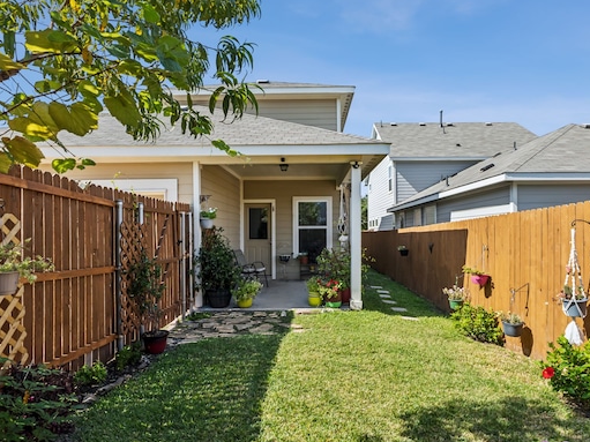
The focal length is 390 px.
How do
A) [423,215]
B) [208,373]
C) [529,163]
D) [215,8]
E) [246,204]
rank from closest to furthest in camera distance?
[215,8]
[208,373]
[529,163]
[246,204]
[423,215]

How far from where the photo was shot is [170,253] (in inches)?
242

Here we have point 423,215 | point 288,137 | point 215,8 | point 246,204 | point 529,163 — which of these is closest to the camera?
point 215,8

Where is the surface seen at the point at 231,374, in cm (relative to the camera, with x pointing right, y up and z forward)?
(-62, -152, 385)

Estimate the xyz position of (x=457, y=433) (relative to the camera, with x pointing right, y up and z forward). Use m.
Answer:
(1.13, -1.48, 2.65)

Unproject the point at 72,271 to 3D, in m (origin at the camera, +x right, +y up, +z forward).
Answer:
(-1.99, -0.46, 3.56)

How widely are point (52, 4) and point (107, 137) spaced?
438 centimetres

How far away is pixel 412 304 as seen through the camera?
7.70 m

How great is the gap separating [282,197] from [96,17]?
856 cm

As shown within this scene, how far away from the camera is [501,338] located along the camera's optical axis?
4941mm

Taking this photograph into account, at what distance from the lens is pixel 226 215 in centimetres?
945

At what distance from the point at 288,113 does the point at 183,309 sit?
5.79 metres

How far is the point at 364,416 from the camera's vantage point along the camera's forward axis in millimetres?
2915

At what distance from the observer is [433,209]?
13.3 metres

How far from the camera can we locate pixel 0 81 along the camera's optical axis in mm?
1660

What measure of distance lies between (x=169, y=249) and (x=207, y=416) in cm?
355

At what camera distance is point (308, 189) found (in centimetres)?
1104

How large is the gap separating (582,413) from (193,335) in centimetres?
450

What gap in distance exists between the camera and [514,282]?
4.79m

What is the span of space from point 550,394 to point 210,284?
5.46 m

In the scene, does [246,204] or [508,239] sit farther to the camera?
[246,204]

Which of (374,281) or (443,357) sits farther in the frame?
(374,281)

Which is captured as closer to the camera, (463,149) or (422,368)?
(422,368)
